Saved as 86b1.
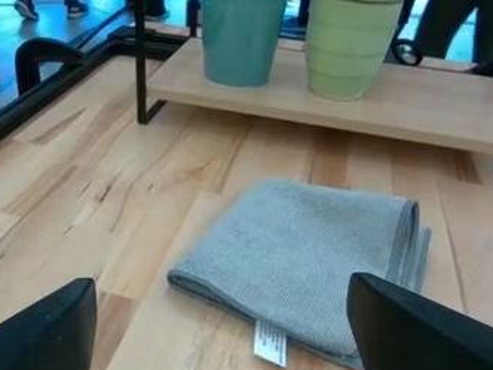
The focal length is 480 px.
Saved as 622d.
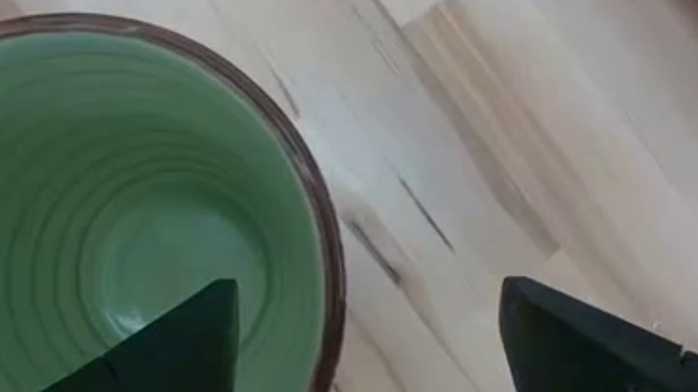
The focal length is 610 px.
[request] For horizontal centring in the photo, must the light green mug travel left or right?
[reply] right
